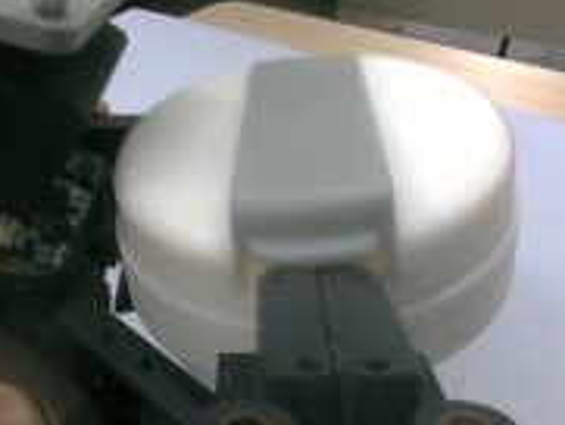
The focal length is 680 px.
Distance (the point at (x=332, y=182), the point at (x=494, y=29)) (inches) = 59.6
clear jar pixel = Not in the image.
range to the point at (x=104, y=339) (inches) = 4.9
